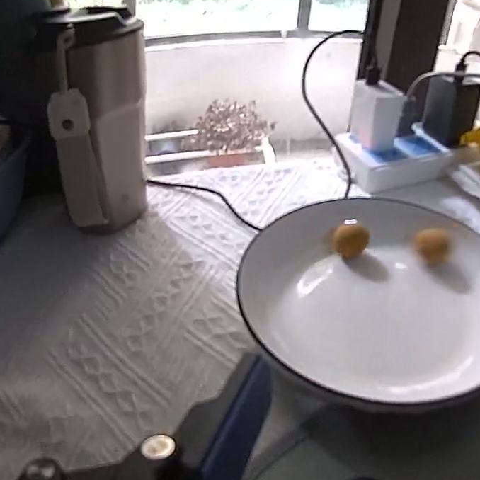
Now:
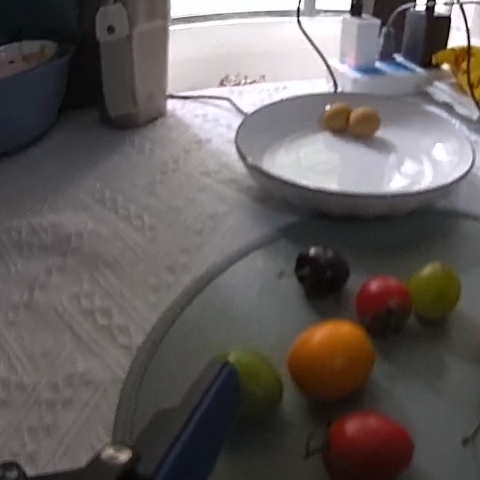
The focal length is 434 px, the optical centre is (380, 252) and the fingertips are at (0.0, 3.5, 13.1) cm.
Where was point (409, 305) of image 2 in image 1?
out of view
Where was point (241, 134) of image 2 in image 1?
[244, 278]
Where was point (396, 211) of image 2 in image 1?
[444, 408]
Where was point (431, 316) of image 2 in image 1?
out of view
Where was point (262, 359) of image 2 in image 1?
out of view
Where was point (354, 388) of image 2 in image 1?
out of view
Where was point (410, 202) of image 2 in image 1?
[461, 399]
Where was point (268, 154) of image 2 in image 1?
[281, 312]
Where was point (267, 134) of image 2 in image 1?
[277, 276]
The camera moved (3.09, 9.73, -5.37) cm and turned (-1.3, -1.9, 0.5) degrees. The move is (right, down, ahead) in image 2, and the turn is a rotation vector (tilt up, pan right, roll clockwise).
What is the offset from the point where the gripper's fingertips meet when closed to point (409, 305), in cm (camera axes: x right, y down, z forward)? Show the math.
Match in image 1: out of view, so can't triangulate
Depth ≈ 20.7 cm
Right of the camera = (x − centre x) × depth / focal length = (409 − 380) × 20.7 / 434 = 1.4 cm
Down from the camera = (y − centre y) × depth / focal length = (305 − 252) × 20.7 / 434 = 2.5 cm
Offset = (right, down, depth) − fingertips = (1.4, 2.5, 20.7) − (0.0, 3.5, 13.1) = (1.4, -1.0, 7.6) cm
Between the fingers? no
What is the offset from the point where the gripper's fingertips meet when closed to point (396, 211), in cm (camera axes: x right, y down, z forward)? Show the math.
Match in image 1: (444, 408)
Lens distortion: small
Corrected for the turn = (444, 408) rotated by (1.3, 1.9, -0.5) degrees = (460, 397)
Disparity in y = 397 − 211 = 186 px
Pixels from centre = 397 − 252 = 145 px
Depth = (focal length × move down − pixels from centre × move ahead) / disparity = (434 × 9.73 − 145 × (-5.37)) / 186 = (4222.82 − (-778.65)) / 186 = 5001.47 / 186 = 26.9 cm
Right of the camera = (x − centre x) × depth / focal length = (396 − 380) × 26.9 / 434 = 1.0 cm
Down from the camera = (y − centre y) × depth / focal length = (211 − 252) × 26.9 / 434 = -2.5 cm
Offset = (right, down, depth) − fingertips = (1.0, -2.5, 26.9) − (0.0, 3.5, 13.1) = (1.0, -6.0, 13.8) cm
Between the fingers? no
